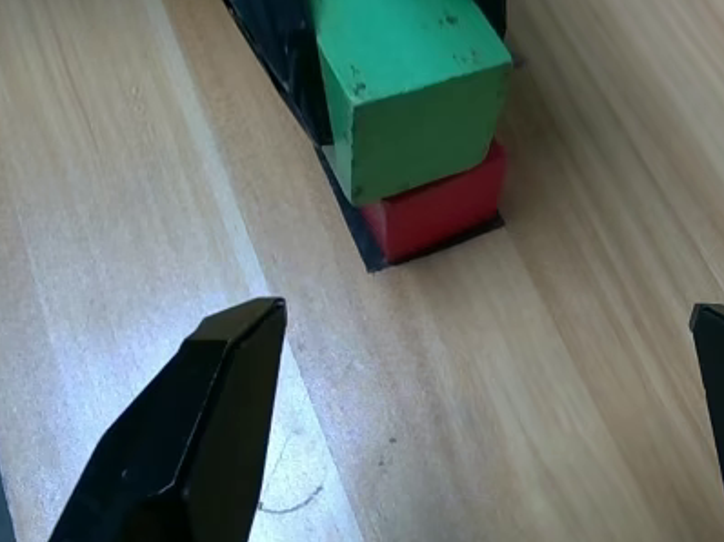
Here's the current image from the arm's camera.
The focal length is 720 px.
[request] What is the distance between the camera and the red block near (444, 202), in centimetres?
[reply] 21.7 cm.
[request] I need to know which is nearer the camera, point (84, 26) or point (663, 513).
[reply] Point (663, 513).
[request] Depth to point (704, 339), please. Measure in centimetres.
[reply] 12.0 cm.
